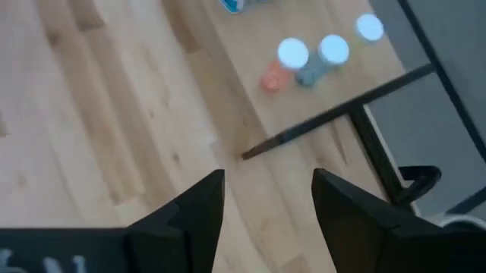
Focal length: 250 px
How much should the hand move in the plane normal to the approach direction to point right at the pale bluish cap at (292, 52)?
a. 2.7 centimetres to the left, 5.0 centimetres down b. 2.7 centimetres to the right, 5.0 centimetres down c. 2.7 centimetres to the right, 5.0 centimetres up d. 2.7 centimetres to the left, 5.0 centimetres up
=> c
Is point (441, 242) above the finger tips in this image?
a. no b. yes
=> a
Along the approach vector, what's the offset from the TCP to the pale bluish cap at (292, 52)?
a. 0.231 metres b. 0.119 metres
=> b
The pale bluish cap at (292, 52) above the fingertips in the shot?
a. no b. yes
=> b
